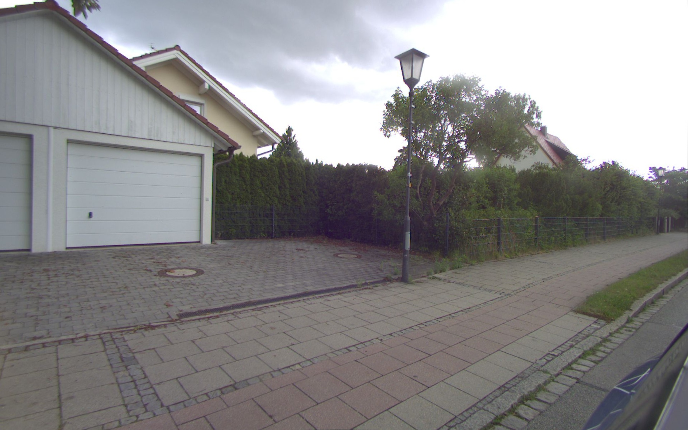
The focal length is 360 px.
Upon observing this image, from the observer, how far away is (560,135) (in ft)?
130

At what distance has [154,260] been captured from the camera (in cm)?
710

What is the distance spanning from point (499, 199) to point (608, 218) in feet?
33.1

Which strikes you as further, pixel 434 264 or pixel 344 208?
pixel 344 208

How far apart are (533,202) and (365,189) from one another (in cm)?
716

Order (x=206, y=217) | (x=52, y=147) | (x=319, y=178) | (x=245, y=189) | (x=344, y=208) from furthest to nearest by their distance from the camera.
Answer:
(x=319, y=178) > (x=344, y=208) > (x=245, y=189) > (x=206, y=217) > (x=52, y=147)

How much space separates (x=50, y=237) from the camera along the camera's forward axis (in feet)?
24.0

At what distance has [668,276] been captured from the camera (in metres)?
7.57

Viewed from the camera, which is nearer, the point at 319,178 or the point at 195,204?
the point at 195,204

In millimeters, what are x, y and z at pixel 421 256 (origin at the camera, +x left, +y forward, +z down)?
(-2126, 9170, 1130)

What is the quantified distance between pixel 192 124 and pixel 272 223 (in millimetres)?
4185

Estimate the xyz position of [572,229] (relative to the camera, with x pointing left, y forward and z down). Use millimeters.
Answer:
(-8907, 13574, 678)

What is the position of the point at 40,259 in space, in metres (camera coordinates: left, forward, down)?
(5.55, 6.62, 0.87)

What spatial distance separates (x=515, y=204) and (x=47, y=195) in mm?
13609

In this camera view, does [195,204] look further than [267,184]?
No

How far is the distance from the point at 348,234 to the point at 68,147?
8.32m

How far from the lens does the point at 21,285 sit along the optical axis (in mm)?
5023

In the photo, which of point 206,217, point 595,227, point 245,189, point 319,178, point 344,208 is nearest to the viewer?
point 206,217

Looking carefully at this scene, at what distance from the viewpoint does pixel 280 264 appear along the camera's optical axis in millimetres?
7473

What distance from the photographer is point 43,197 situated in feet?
23.7

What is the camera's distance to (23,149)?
23.5 ft

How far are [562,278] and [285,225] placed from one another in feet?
27.2

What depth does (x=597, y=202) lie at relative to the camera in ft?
52.2
